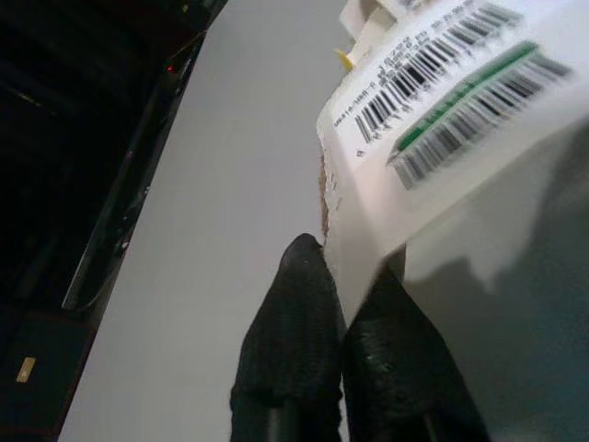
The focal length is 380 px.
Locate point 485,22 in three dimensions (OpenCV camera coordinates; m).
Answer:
(0.037, -0.039, 0.072)

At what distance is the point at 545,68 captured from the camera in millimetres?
63

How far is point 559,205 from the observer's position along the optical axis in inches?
4.10

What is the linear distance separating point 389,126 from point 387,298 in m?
0.036

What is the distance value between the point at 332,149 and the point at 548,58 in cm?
4.6

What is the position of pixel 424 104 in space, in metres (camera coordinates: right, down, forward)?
(0.026, -0.023, 0.074)

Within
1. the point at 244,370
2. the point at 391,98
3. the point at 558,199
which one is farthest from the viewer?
the point at 558,199

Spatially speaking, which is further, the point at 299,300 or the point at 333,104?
the point at 333,104

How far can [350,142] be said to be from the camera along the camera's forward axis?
87 mm

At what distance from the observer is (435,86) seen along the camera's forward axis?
0.244ft

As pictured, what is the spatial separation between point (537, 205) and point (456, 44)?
0.193ft

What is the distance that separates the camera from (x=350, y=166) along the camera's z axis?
0.083 metres

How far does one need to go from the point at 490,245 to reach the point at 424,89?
0.191 ft

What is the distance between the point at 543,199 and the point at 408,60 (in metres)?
0.060

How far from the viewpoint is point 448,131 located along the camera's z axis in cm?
6.6

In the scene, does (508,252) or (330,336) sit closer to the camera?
(330,336)

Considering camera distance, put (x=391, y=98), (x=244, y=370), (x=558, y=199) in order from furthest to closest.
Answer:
(x=558, y=199), (x=391, y=98), (x=244, y=370)

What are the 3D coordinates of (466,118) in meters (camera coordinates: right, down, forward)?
(0.030, -0.018, 0.066)

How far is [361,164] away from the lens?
8.1 cm

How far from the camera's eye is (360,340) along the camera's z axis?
0.061 metres

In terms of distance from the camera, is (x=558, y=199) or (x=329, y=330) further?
(x=558, y=199)

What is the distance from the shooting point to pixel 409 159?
70mm
